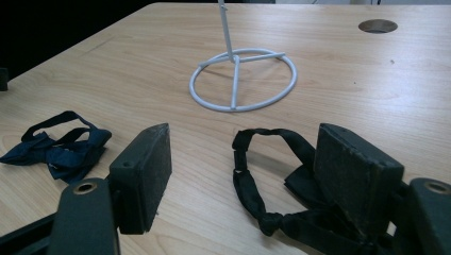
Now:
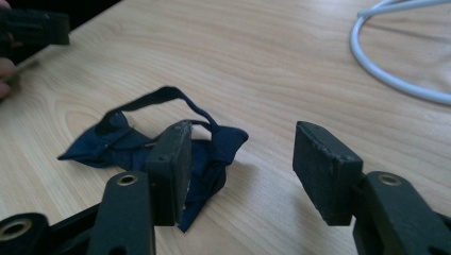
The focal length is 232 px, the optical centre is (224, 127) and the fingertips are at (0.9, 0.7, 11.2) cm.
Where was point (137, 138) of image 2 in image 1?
[49, 141]
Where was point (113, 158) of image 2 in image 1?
[34, 156]
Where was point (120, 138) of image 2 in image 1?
[38, 142]
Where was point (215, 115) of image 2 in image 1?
[103, 127]
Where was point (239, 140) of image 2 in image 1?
[104, 135]
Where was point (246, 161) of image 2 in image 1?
[114, 148]
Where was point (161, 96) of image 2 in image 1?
[66, 117]
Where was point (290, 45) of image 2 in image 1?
[160, 84]
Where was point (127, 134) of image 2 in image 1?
[43, 140]
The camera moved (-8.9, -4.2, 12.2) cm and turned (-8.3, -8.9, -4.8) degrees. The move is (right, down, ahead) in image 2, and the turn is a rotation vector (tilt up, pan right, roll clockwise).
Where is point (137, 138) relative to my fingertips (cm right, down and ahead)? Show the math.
Match in image 1: (49, 141)
Lens distortion: small
With the camera's turn undone = (49, 141) rotated by (8.3, 8.9, 4.8) degrees = (100, 96)
Disparity in y = 96 − 138 = -42 px
Pixels from centre = 96 − 127 = -31 px
Depth = (focal length × move down − pixels from centre × move ahead) / disparity = (232 × (-4.2) − (-31) × 12.2) / (-42) = (-974.4 − (-378.2)) / (-42) = -596.2 / (-42) = 14.2 cm
Right of the camera = (x − centre x) × depth / focal length = (137 − 224) × 14.2 / 232 = -5.3 cm
Down from the camera = (y − centre y) × depth / focal length = (138 − 127) × 14.2 / 232 = 0.7 cm
Offset = (right, down, depth) − fingertips = (-5.3, 0.7, 14.2) − (0.9, 0.7, 11.2) = (-6.2, 0.0, 3.0) cm
Between the fingers? no
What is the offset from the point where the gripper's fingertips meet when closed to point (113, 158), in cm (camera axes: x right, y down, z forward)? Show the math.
Match in image 1: (34, 156)
Lens distortion: small
With the camera's turn undone = (34, 156) rotated by (8.3, 8.9, 4.8) degrees = (88, 108)
Disparity in y = 108 − 158 = -50 px
Pixels from centre = 108 − 127 = -19 px
Depth = (focal length × move down − pixels from centre × move ahead) / disparity = (232 × (-4.2) − (-19) × 12.2) / (-50) = (-974.4 − (-231.8)) / (-50) = -742.6 / (-50) = 14.9 cm
Right of the camera = (x − centre x) × depth / focal length = (113 − 224) × 14.9 / 232 = -7.1 cm
Down from the camera = (y − centre y) × depth / focal length = (158 − 127) × 14.9 / 232 = 2.0 cm
Offset = (right, down, depth) − fingertips = (-7.1, 2.0, 14.9) − (0.9, 0.7, 11.2) = (-8.0, 1.3, 3.7) cm
Between the fingers? no
